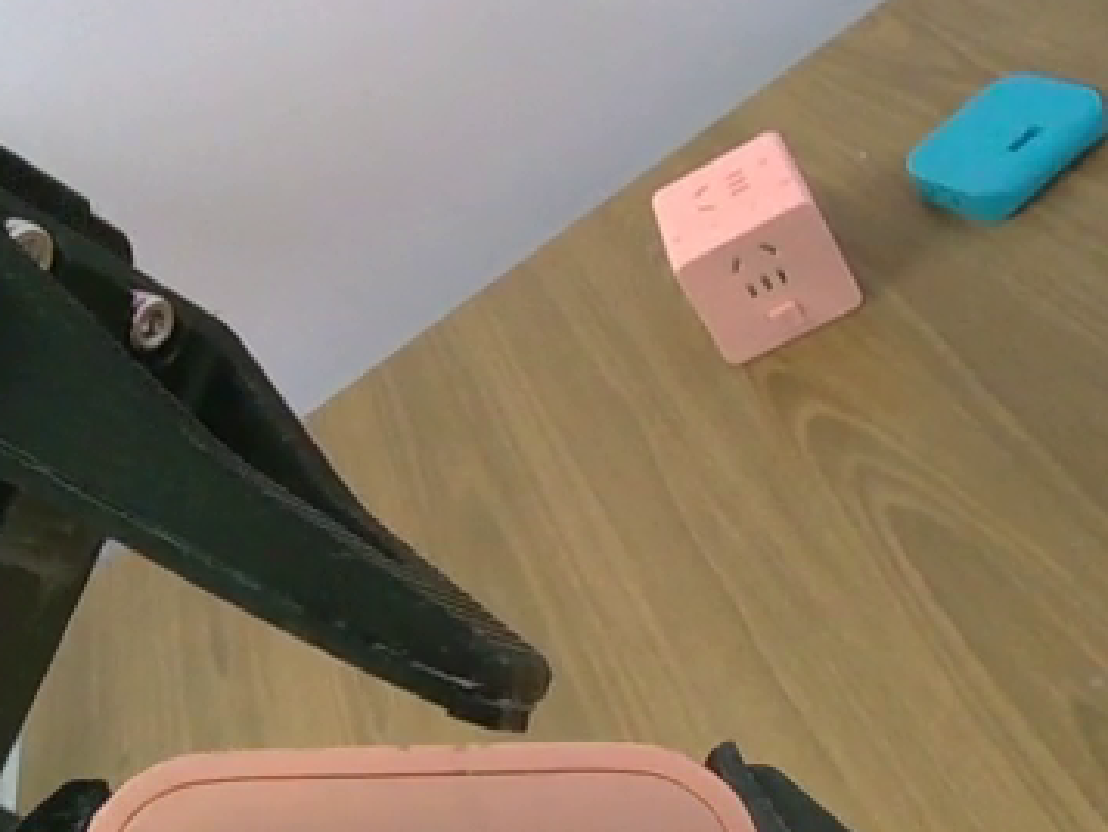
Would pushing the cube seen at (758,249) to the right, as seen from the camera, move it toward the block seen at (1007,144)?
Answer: yes
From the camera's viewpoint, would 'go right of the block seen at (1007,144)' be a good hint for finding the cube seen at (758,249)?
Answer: no
